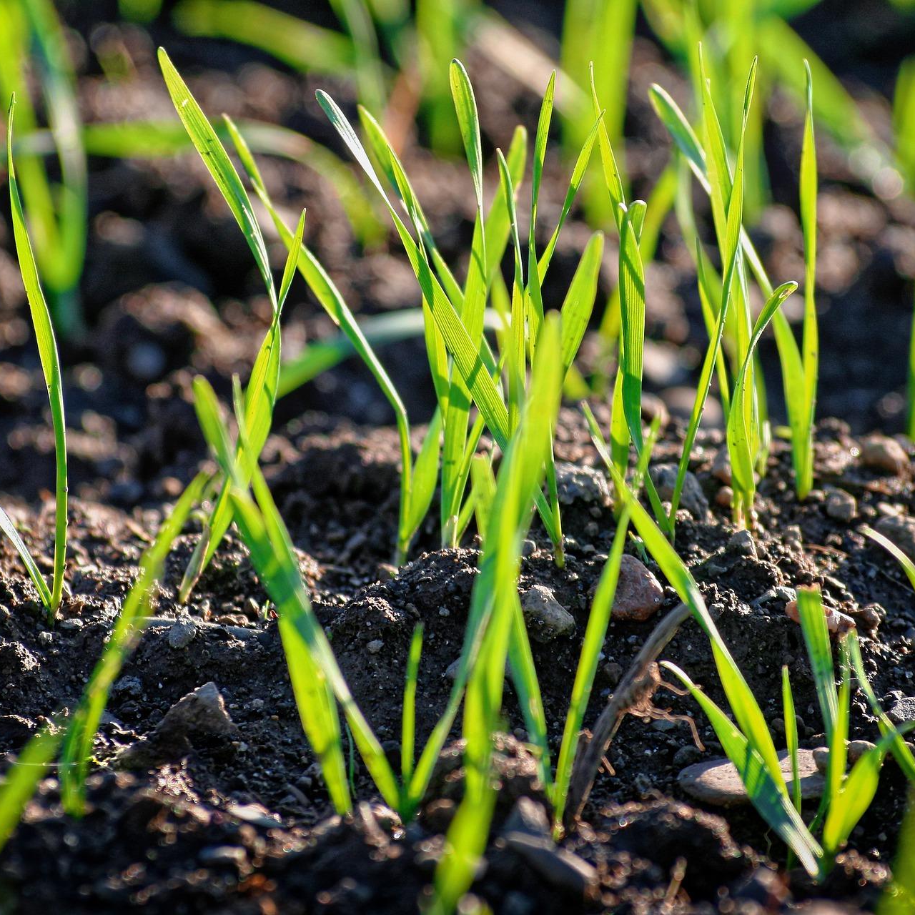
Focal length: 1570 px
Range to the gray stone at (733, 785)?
~263mm
